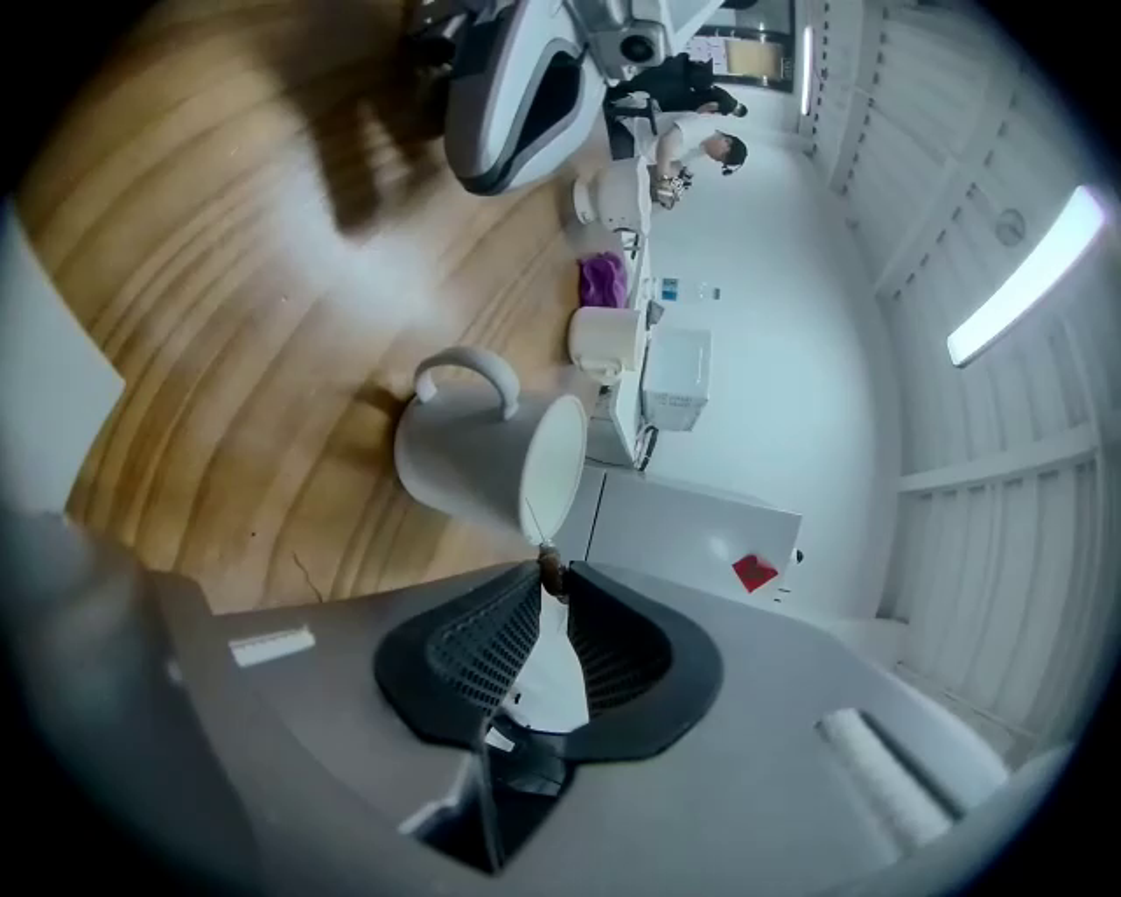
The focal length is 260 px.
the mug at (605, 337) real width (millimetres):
95
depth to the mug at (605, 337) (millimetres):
315
